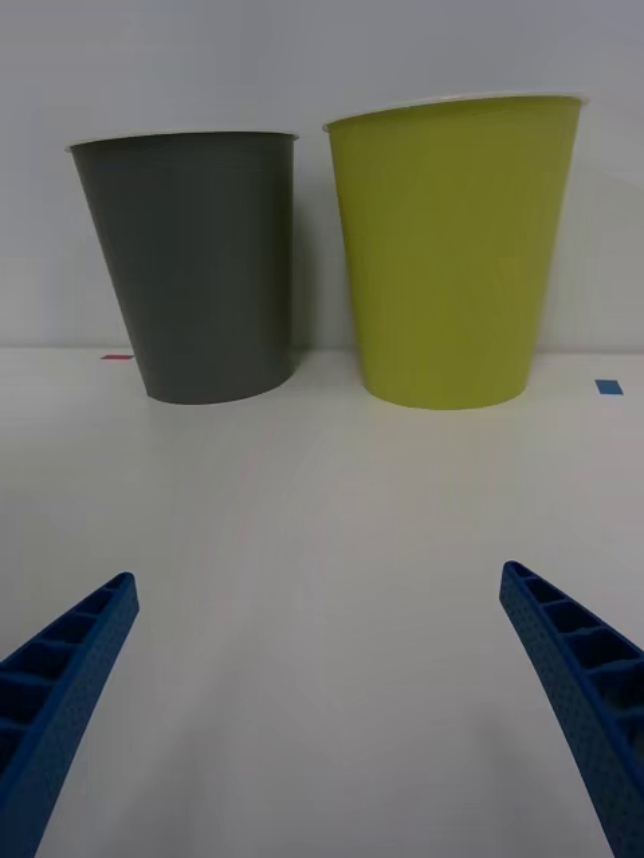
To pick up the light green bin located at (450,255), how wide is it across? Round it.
about 17 centimeters
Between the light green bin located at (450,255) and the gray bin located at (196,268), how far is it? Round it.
about 21 centimeters
